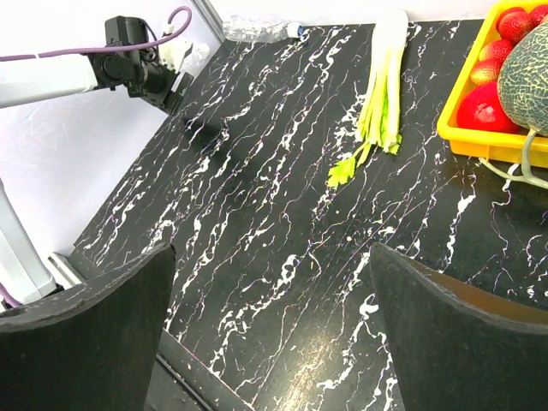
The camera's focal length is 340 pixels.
Is the gripper situated to the left of the yellow tray located at (488, 145)? Answer in JSON.
Answer:
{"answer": true}
to avoid bumping into the melon located at (522, 86), should the gripper go left or right? Answer in JSON.
Answer:
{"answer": "left"}
Would moving the gripper ahead by 6 inches carry its fingertips past the melon located at (522, 86)? Answer in JSON.
Answer:
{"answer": false}
